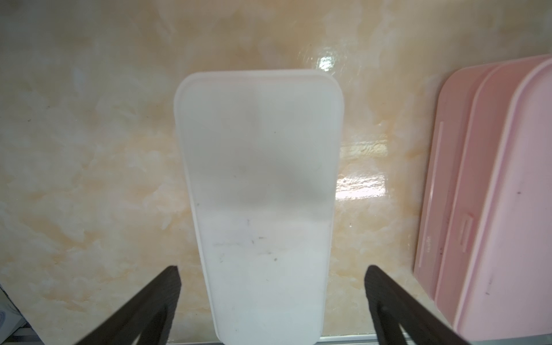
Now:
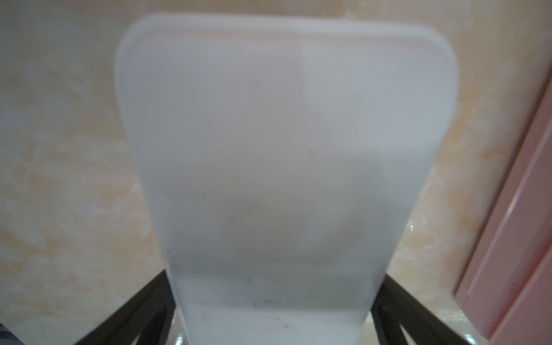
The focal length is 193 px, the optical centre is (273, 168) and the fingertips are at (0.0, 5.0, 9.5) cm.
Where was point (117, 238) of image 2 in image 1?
[142, 230]
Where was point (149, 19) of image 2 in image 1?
[191, 76]
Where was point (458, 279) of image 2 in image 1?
[413, 256]
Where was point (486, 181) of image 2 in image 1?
[415, 174]
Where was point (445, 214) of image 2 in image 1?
[392, 201]
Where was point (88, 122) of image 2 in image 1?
[134, 138]
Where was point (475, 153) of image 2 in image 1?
[402, 154]
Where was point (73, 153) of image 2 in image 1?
[119, 161]
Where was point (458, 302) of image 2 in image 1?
[416, 277]
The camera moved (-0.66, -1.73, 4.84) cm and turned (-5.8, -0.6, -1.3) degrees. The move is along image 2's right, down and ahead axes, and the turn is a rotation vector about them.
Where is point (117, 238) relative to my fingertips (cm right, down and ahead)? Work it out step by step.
Same point in image 1: (142, 230)
Lens distortion: small
Without the rotation = (142, 230) rotated by (5.8, 0.6, 1.3) degrees = (147, 206)
Disparity in y = 206 − 238 = -32 px
Pixels from centre = 206 − 168 = 38 px
Depth = (focal length × move down − pixels from centre × move ahead) / disparity = (193 × (-1.73) − 38 × 4.84) / (-32) = (-333.89 − 183.92) / (-32) = -517.81 / (-32) = 16.2 cm
Right of the camera ≈ -13.1 cm
Down from the camera ≈ 5.5 cm
From the fingertips = (right, down, depth) − fingertips = (-13.1, 5.5, 16.2) − (0.0, 5.0, 9.5) = (-13.1, 0.5, 6.7) cm
Would the fingertips close on that exact spot? no
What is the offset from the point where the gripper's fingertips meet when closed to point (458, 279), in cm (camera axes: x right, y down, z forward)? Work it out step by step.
Same point in image 1: (413, 256)
Lens distortion: small
Without the rotation = (413, 256) rotated by (5.8, 0.6, 1.3) degrees = (409, 237)
Disparity in x = 409 − 458 = -49 px
Pixels from centre = 409 − 273 = 136 px
Depth = (focal length × move right − pixels from centre × move ahead) / disparity = (193 × (-0.66) − 136 × 4.84) / (-49) = (-127.38 − 658.24) / (-49) = -785.62 / (-49) = 16.0 cm
Right of the camera ≈ 15.3 cm
Down from the camera ≈ 8.6 cm
From the fingertips = (right, down, depth) − fingertips = (15.3, 8.6, 16.0) − (0.0, 5.0, 9.5) = (15.3, 3.6, 6.5) cm
Would the fingertips close on that exact spot? no
